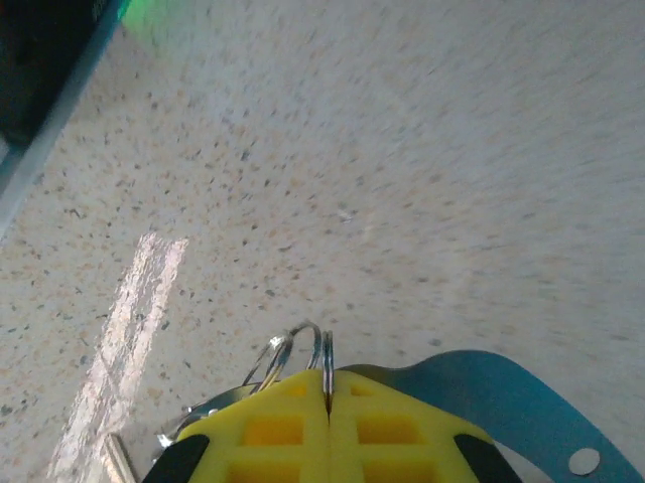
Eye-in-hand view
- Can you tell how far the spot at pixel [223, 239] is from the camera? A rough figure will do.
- about 7 inches
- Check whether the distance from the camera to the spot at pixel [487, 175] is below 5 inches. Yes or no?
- no
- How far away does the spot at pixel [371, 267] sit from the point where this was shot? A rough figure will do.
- about 7 inches
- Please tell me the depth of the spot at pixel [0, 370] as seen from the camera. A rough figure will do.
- about 6 inches
